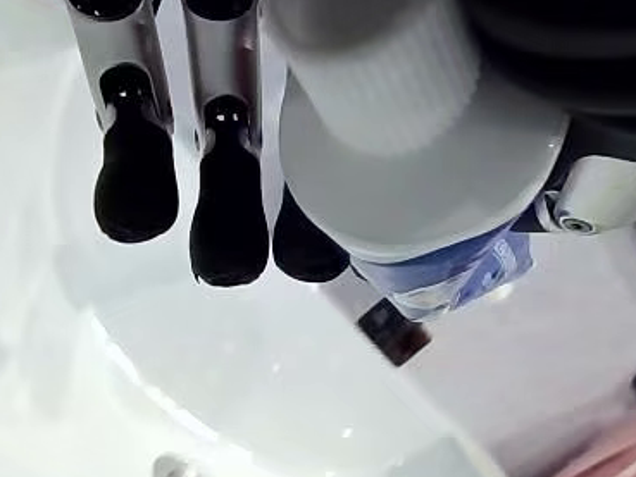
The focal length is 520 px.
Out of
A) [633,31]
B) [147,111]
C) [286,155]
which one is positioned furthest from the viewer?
[147,111]

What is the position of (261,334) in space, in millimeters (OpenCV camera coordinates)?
(-40, 67, 373)

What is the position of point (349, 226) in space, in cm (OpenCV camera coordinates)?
(0.4, -0.2, 7.4)

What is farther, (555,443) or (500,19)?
(555,443)

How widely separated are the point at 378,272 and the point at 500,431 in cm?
63.4

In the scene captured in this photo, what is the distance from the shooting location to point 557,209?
77mm

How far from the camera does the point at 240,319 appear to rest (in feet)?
1.192

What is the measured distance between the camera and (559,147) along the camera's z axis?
61 mm

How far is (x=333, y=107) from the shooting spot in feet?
0.213

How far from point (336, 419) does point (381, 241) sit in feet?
1.222

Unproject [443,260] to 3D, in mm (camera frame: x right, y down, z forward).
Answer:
(19, 3, 77)

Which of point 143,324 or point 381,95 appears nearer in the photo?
point 381,95

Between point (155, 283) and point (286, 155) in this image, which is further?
point (155, 283)

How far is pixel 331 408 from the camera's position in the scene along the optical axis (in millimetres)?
414

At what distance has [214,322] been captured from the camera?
35.5cm

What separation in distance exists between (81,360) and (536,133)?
0.292m

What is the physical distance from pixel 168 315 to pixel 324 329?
0.380ft

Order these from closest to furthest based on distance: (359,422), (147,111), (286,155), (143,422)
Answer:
(286,155) → (147,111) → (143,422) → (359,422)

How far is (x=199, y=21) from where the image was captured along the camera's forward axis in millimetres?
112

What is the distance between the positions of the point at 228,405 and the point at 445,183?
0.335 meters

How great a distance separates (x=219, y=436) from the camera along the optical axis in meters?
0.365

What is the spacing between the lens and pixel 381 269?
0.085 metres
